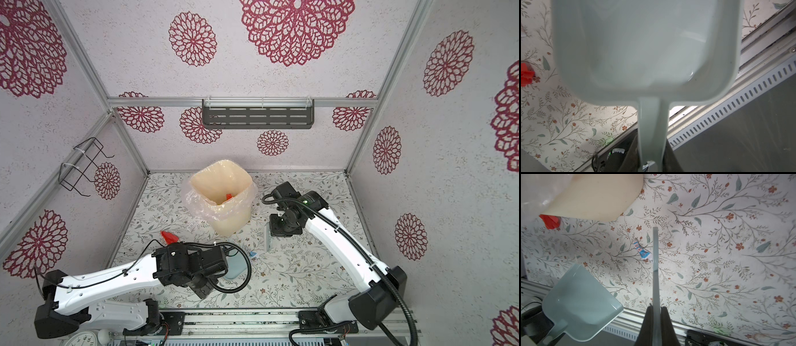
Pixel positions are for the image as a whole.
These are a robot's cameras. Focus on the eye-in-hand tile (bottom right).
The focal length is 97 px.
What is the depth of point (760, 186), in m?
0.217
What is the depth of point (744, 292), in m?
0.264
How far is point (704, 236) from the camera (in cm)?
26.1
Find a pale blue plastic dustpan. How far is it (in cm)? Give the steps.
Location: (580, 300)
Endpoints: (548, 293), (593, 337)
Size in the image = √((593 - 548)² + (337 - 293)²) = 63 px
True size ≈ 12.4 cm
Distance = focal length · true size / size in the image = 97 · 12.4 / 63 = 19.1 cm
